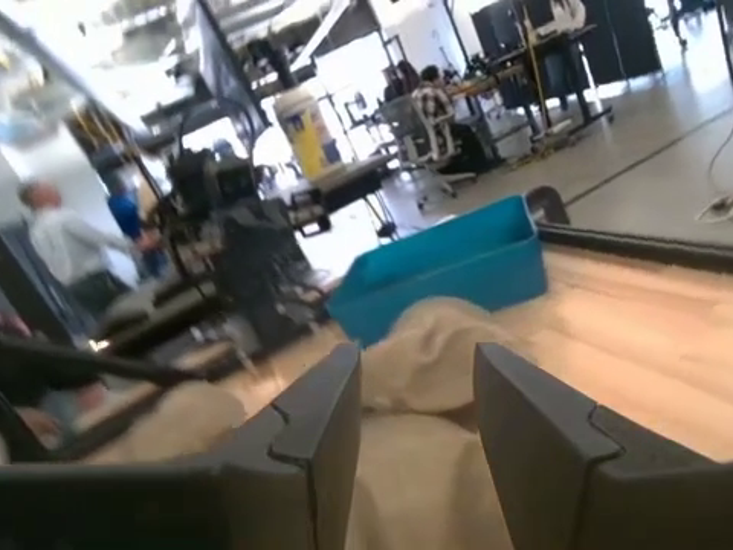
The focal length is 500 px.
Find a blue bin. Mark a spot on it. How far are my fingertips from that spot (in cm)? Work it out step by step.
Where the fingertips would meet: at (423, 362), depth ≈ 10.9 cm
Blue bin: at (495, 281), depth ≈ 53.0 cm
Ahead = object depth − fingertip depth = 53.0 − 10.9 = 42.1 cm
Right of the fingertips ≈ 11.8 cm
Down from the fingertips ≈ -1.5 cm
Straight-line distance = √(ahead² + right² + down²) = √(42.1² + 11.8² + (-1.5)²) = 43.7 cm
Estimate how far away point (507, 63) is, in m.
4.678
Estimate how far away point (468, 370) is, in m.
0.378
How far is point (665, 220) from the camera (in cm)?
253.7
